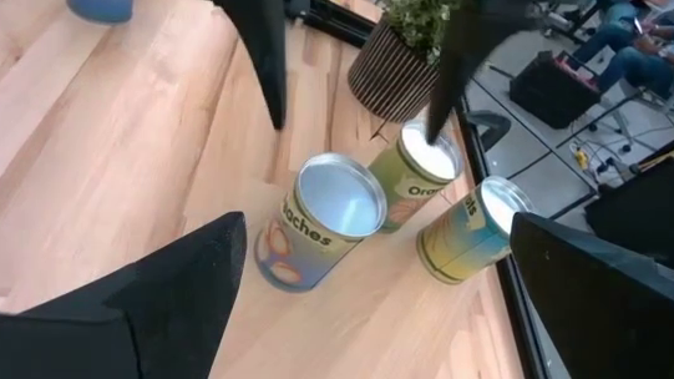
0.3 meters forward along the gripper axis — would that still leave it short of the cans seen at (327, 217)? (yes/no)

no

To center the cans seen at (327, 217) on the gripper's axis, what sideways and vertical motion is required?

left: 0.024 meters; down: 0.073 meters

